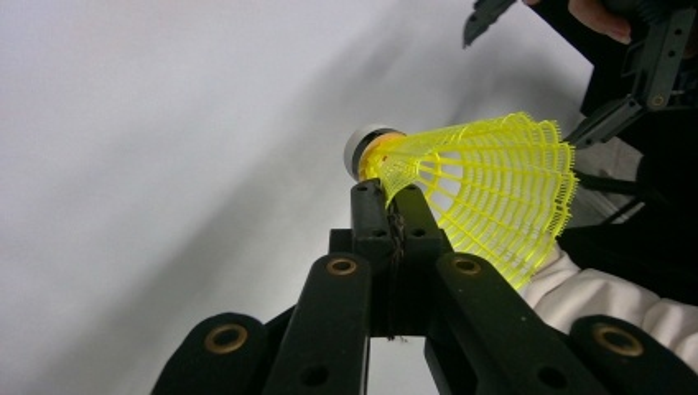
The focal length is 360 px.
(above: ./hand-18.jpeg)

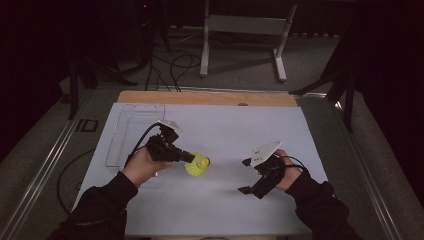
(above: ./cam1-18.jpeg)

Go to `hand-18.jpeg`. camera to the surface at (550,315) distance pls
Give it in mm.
327 mm.
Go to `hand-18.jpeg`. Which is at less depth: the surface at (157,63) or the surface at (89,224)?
The surface at (89,224).
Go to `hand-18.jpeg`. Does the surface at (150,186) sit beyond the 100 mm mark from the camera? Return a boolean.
True
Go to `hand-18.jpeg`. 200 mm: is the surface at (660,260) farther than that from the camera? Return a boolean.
True
